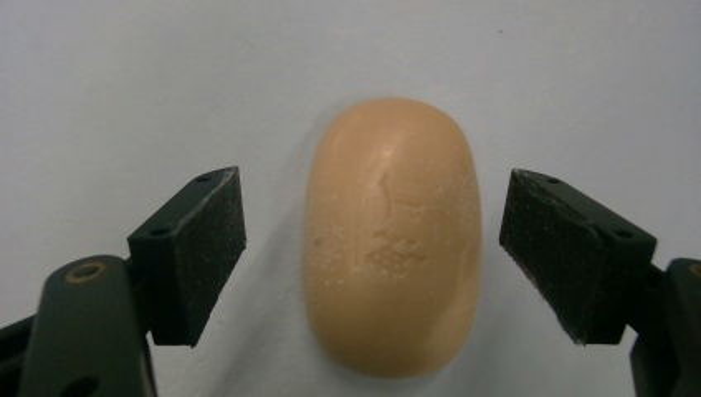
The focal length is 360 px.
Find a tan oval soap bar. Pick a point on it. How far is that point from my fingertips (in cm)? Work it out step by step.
Where the fingertips would meet: at (366, 183), depth ≈ 10.8 cm
Tan oval soap bar: at (392, 229), depth ≈ 10.8 cm
Ahead = object depth - fingertip depth = 10.8 - 10.8 = 0.0 cm
Right of the fingertips ≈ 0.8 cm
Down from the fingertips ≈ 1.4 cm
Total distance = sqrt(ahead^2 + right^2 + down^2) = sqrt(0.0^2 + 0.8^2 + 1.4^2) = 1.6 cm
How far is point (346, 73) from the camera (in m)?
0.148
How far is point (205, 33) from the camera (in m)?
0.149
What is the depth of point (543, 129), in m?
0.146
